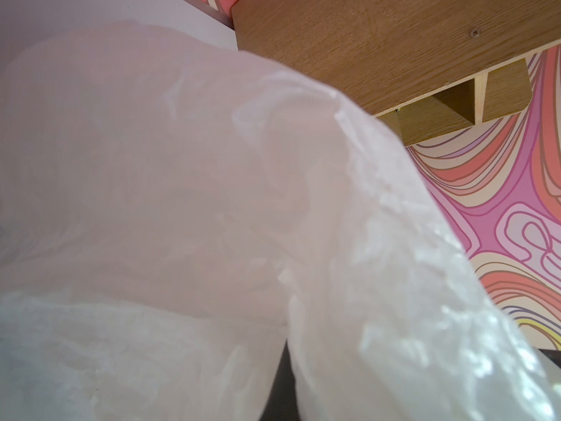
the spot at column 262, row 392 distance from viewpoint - 16 cm.
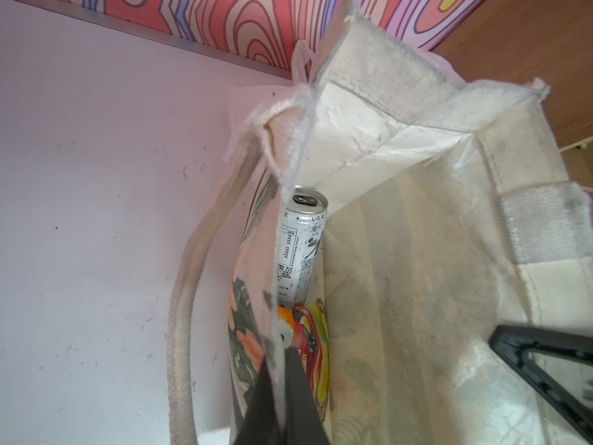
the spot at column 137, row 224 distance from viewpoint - 32 cm.
